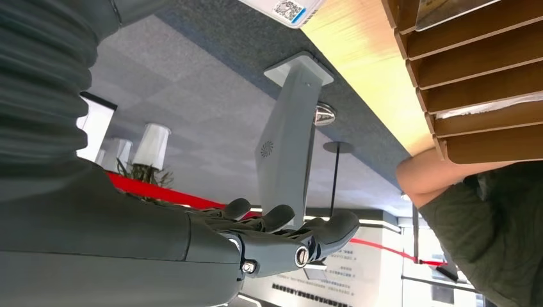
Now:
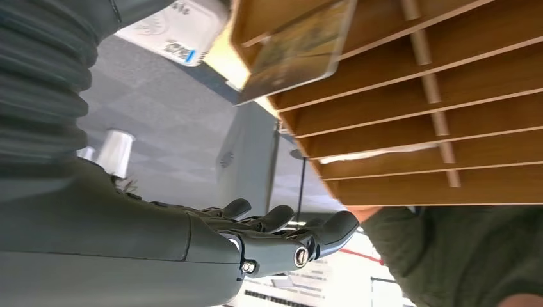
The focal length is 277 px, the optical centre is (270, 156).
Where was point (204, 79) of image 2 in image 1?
[242, 70]
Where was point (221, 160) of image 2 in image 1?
[261, 150]
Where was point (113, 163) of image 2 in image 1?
[151, 155]
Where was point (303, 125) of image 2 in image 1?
[429, 75]
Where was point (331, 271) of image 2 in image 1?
[360, 268]
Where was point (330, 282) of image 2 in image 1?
[359, 279]
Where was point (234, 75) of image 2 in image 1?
[325, 40]
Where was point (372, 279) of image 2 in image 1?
[402, 277]
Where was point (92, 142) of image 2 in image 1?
[131, 136]
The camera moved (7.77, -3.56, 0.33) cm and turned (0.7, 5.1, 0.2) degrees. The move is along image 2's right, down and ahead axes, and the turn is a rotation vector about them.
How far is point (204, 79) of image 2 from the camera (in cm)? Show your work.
Match in image 1: (242, 70)
Lens distortion: small
Without the rotation = (242, 70) rotated by (-0.7, -5.1, -0.2) degrees = (217, 73)
Parallax in x = 217 − 204 = 13 px
Pixels from centre = 217 − 270 = -53 px
Depth = (focal length × move right − pixels from centre × move ahead) ÷ parallax = (277 × 7.77 − (-53) × 0.33) ÷ 13 = (2152.29 − (-17.49)) ÷ 13 = 2169.78 ÷ 13 = 166.9 cm
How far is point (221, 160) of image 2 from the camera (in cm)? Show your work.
Match in image 1: (261, 150)
Lens distortion: small
Without the rotation = (261, 150) rotated by (-0.7, -5.1, -0.2) degrees = (236, 153)
Parallax in x = 236 − 221 = 15 px
Pixels from centre = 236 − 270 = -34 px
Depth = (focal length × move right − pixels from centre × move ahead) ÷ parallax = (277 × 7.77 − (-34) × 0.33) ÷ 15 = (2152.29 − (-11.22)) ÷ 15 = 2163.51 ÷ 15 = 144.2 cm
